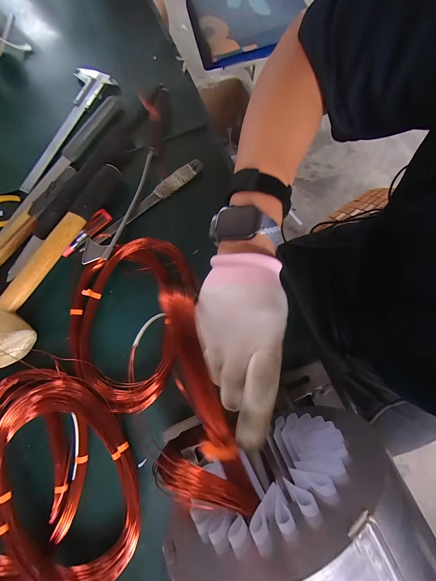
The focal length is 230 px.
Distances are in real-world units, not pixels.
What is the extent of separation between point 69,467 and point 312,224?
1.28 m

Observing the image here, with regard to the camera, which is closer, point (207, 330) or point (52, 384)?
point (207, 330)

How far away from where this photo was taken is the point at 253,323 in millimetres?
170

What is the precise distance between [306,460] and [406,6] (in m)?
0.31

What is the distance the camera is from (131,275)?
31.8 centimetres

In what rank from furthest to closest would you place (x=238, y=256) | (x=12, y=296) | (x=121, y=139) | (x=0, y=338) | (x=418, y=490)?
1. (x=418, y=490)
2. (x=121, y=139)
3. (x=12, y=296)
4. (x=0, y=338)
5. (x=238, y=256)

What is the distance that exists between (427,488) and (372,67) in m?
1.60

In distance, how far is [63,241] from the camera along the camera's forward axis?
301mm

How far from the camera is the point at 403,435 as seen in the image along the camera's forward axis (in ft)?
1.35

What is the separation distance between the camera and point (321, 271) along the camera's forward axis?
0.45 metres

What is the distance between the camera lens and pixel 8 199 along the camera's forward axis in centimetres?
34.2

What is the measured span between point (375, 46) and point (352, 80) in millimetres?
26

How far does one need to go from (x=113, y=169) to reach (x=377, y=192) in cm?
67.4

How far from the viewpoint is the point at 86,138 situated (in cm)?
33.8

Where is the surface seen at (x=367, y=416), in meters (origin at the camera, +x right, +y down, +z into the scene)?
(0.271, 0.229, 0.419)

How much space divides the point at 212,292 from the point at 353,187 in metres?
1.40

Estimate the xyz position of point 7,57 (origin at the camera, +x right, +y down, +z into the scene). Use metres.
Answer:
(-0.367, -0.407, 0.402)

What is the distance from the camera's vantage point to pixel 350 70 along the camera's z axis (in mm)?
205

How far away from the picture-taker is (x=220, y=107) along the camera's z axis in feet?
2.92

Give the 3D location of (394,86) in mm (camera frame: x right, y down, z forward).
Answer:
(146, -168, 190)

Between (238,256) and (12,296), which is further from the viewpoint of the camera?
(12,296)

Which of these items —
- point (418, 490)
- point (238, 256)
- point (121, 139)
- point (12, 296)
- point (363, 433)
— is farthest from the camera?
point (418, 490)

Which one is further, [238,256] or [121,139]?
[121,139]
